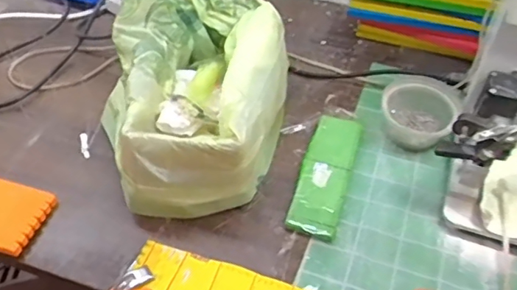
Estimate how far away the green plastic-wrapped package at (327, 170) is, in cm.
65.0
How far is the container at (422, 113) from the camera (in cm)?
68.8
